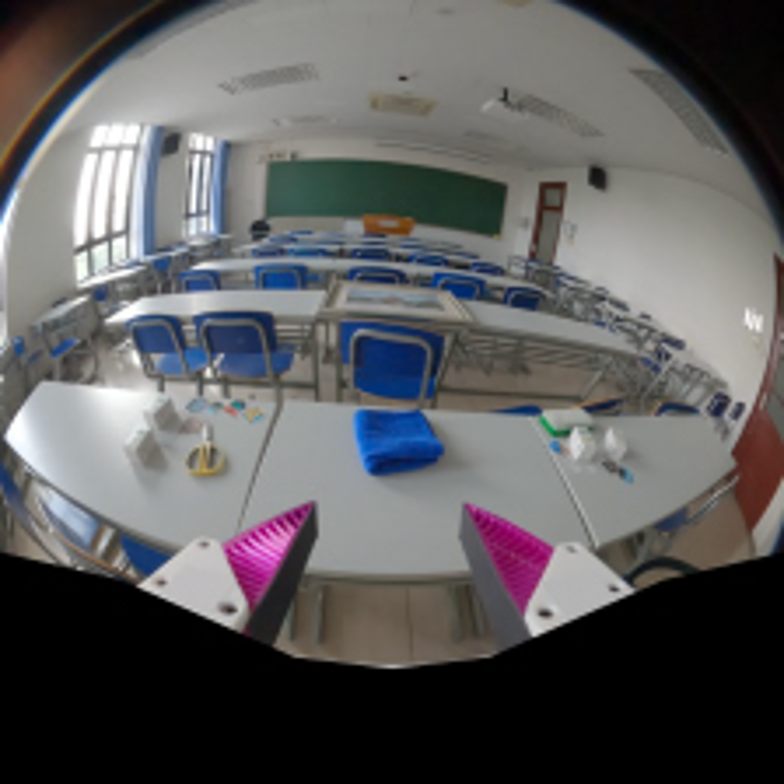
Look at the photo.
- Is the blue towel at 390,442's width bigger than 0.1 m? Write 1 for yes and 0 for no.
- 1
- Which of these two is further from the camera: the green blackboard at 299,190, the blue towel at 390,442?
- the green blackboard
- Tell me how far it is between the blue towel at 390,442 and the green blackboard at 299,190. A rough figure will do.
- 6.9 m
